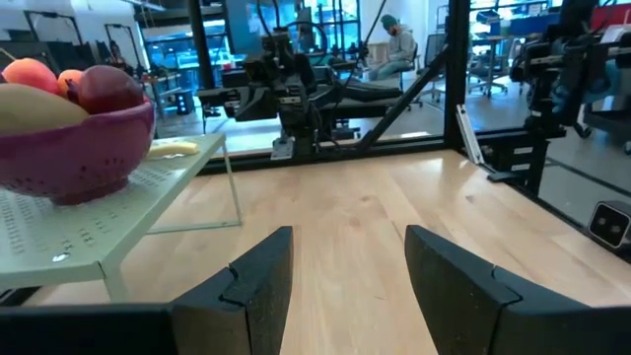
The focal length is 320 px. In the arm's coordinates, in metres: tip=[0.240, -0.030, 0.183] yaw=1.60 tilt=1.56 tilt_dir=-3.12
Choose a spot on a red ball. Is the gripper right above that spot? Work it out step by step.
Red ball: at (108, 88)
Spot straight below the gripper: below the image
Error right in the image ~ -0.174 m
Error up in the image ~ 0.167 m
Image right, in the arm's axes = (cos(yaw), sin(yaw)) = (cos(1.60), sin(1.60)) = (-0.029, 1.000)
Image up, in the arm's axes = (-sin(yaw), cos(yaw)) = (-1.000, -0.029)
Move = error right * image right + error up * image up = -0.174 * (-0.029, 1.000) + 0.167 * (-1.000, -0.029) = (-0.162, -0.179) m
Target = tip + move = (0.240, -0.030) + (-0.162, -0.179) = (0.078, -0.209) m
Distance to move = sqrt((-0.162)**2 + (-0.179)**2) = 0.241 m
Lined up (within 0.02 m)? 0.241 >= 0.02, so no
